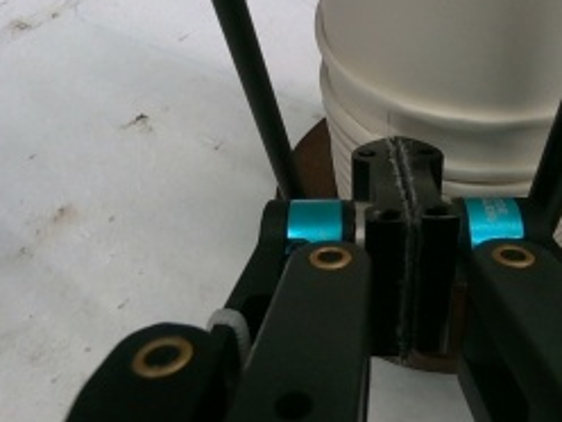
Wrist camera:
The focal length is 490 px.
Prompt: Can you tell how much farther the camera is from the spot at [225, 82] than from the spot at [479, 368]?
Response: About 149 mm

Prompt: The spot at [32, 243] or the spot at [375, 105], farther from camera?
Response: The spot at [32, 243]

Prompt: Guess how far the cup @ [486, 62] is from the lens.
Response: About 80 mm

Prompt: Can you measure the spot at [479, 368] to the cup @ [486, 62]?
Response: About 50 mm

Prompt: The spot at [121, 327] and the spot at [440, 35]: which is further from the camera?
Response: The spot at [121, 327]

